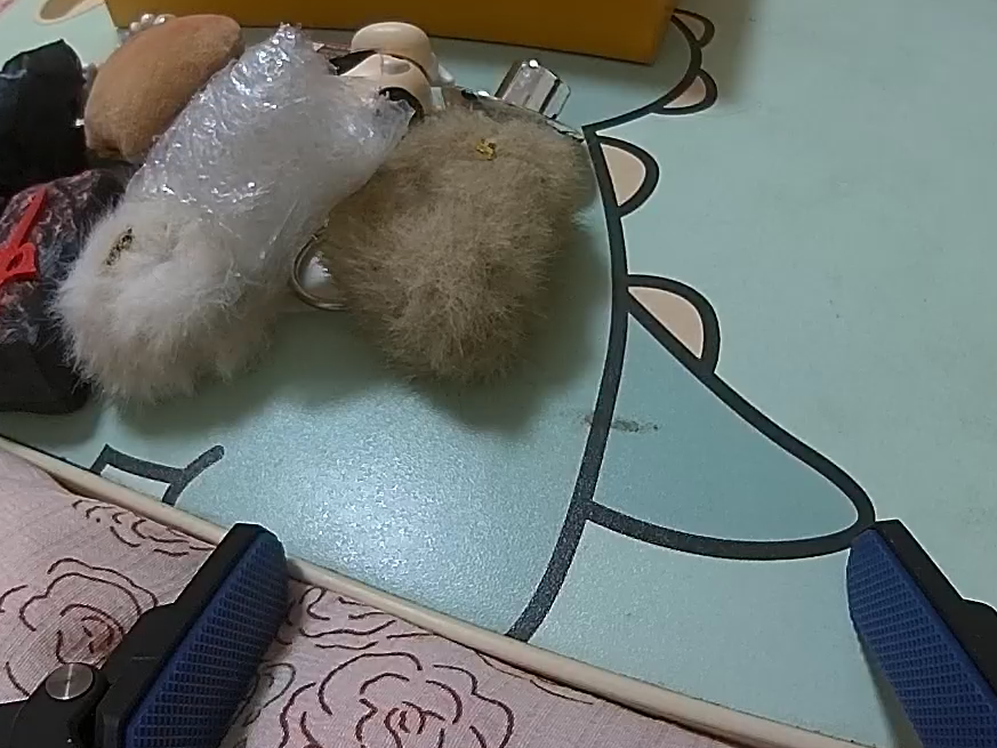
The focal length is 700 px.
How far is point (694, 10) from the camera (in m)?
0.23
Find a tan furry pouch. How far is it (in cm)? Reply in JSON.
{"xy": [442, 254], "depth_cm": 11.9}
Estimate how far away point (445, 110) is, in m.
0.14
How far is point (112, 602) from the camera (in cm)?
8.9
